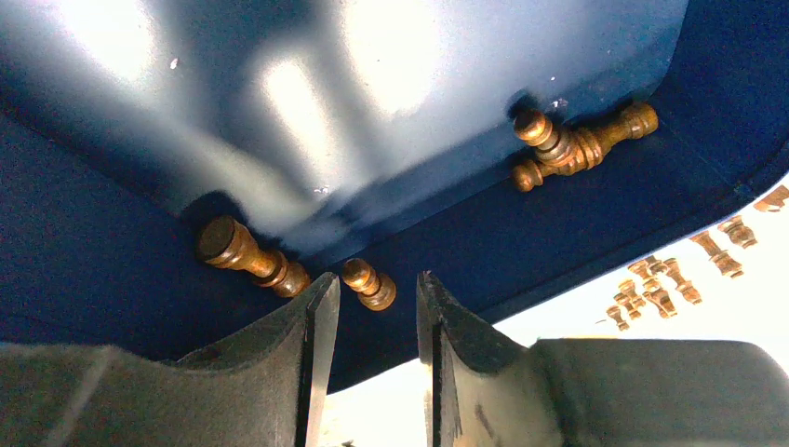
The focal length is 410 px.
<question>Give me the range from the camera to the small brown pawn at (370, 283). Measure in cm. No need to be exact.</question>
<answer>roughly 16 cm</answer>
